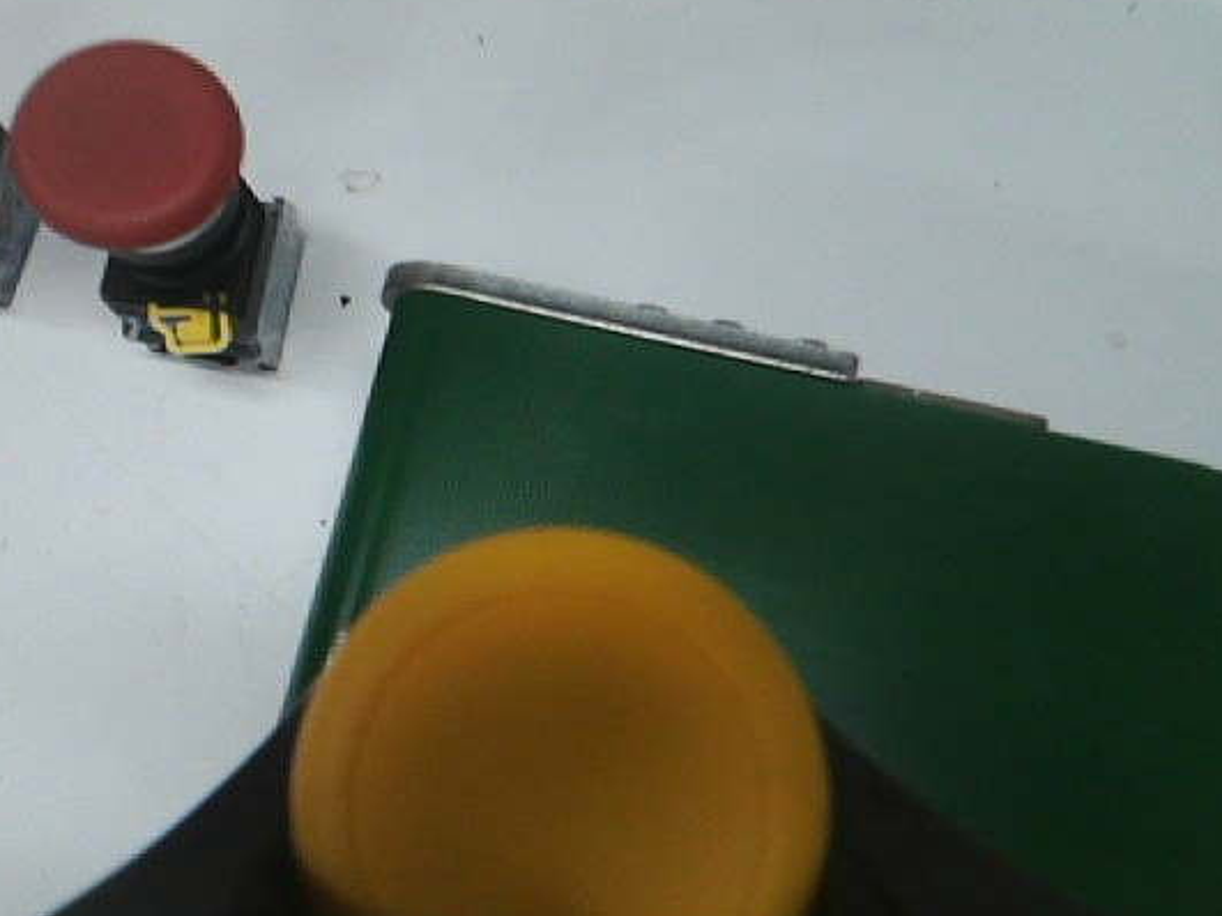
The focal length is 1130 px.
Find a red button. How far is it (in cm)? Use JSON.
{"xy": [127, 134], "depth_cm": 18.9}
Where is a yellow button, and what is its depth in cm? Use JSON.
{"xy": [562, 790], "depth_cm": 8.7}
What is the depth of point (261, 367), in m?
0.255
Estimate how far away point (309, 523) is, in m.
0.251
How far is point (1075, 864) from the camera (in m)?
0.174
